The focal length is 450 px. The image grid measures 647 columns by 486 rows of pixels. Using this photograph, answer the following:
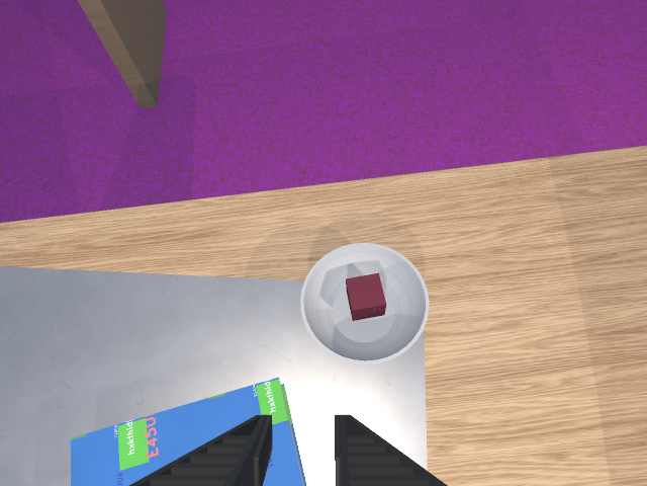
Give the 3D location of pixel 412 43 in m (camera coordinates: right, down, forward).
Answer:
(0.355, -0.793, 1.779)

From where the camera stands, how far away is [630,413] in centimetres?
36.9

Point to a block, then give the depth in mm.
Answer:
[365,297], 395 mm

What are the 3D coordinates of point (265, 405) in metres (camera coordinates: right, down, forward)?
(-0.047, 0.131, 0.362)

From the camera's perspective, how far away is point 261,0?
1.967 m

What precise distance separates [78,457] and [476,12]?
2.029 metres

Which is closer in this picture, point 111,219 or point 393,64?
point 111,219

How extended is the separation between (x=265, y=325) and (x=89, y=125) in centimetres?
159.7

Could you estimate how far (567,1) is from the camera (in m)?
1.833

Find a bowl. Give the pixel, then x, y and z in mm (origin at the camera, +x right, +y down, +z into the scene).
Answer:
[372,331], at (45, 81, 411)

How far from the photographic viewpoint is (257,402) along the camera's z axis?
0.363 m

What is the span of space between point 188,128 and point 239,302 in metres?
1.366

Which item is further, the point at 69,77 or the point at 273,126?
the point at 69,77

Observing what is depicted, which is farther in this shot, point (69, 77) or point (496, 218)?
point (69, 77)

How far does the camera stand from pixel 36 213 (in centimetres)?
151.4

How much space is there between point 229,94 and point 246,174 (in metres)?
0.391

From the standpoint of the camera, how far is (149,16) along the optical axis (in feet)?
5.675

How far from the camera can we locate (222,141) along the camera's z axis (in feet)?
5.274

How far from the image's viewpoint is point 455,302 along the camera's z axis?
42.3 cm
